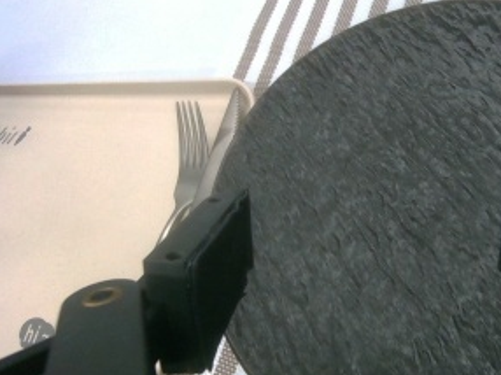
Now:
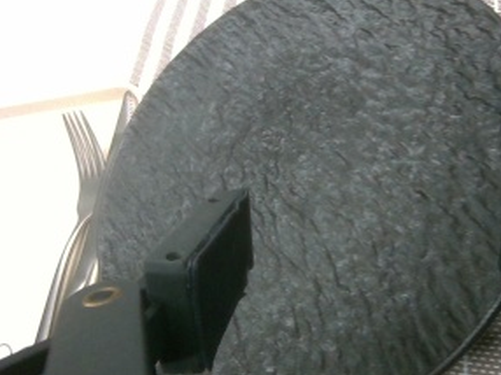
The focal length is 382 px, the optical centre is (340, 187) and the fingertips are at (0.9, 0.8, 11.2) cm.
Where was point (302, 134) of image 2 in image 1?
[424, 160]
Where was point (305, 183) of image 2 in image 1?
[426, 210]
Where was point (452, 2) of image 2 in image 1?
out of view
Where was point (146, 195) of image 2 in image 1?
[255, 195]
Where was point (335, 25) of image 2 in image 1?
[468, 56]
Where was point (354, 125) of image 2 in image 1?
[483, 160]
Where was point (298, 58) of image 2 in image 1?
[424, 83]
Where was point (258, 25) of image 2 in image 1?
[385, 43]
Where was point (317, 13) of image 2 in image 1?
[451, 41]
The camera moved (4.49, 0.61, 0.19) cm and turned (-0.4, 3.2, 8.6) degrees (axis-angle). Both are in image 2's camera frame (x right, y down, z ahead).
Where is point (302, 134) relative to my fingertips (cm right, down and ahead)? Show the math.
Match in image 1: (424, 160)
Lens distortion: small
With the camera's turn undone = (424, 160) rotated by (0.4, -3.2, -8.6) degrees = (397, 147)
Disparity in x = 397 - 302 = 95 px
Pixels from centre = 397 - 340 = 57 px
Depth = (focal length * move right - pixels from centre * move ahead) / disparity = (382 * 4.49 - 57 * 0.19) / 95 = (1715.18 - 10.83) / 95 = 1704.35 / 95 = 17.9 cm
Right of the camera = (x - centre x) * depth / focal length = (302 - 340) * 17.9 / 382 = -1.8 cm
Down from the camera = (y - centre y) * depth / focal length = (134 - 187) * 17.9 / 382 = -2.5 cm
From the fingertips = (right, down, depth) - fingertips = (-1.8, -2.5, 17.9) - (0.9, 0.8, 11.2) = (-2.7, -3.3, 6.7) cm
Is that point where the fingertips would close? no
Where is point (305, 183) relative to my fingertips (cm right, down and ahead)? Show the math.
Match in image 1: (426, 210)
Lens distortion: small
With the camera's turn undone = (426, 210) rotated by (0.4, -3.2, -8.6) degrees = (406, 196)
Disparity in x = 406 - 305 = 101 px
Pixels from centre = 406 - 340 = 66 px
Depth = (focal length * move right - pixels from centre * move ahead) / disparity = (382 * 4.49 - 66 * 0.19) / 101 = (1715.18 - 12.54) / 101 = 1702.64 / 101 = 16.9 cm
Right of the camera = (x - centre x) * depth / focal length = (305 - 340) * 16.9 / 382 = -1.5 cm
Down from the camera = (y - centre y) * depth / focal length = (183 - 187) * 16.9 / 382 = -0.2 cm
From the fingertips = (right, down, depth) - fingertips = (-1.5, -0.2, 16.9) - (0.9, 0.8, 11.2) = (-2.4, -1.0, 5.7) cm
Is that point where the fingertips would close? no
